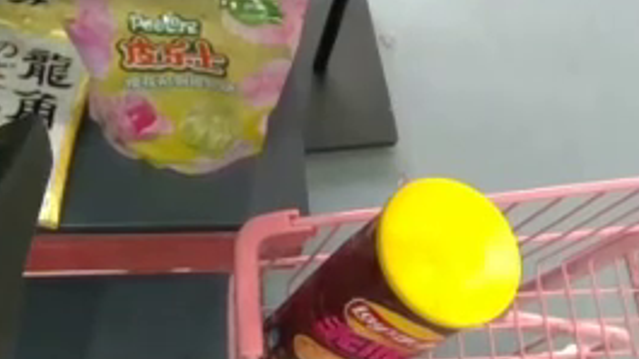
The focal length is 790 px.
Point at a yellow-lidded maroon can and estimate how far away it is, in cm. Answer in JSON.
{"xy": [418, 280], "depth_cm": 31.9}
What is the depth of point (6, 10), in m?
0.670
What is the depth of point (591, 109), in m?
1.410
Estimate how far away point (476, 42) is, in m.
1.425
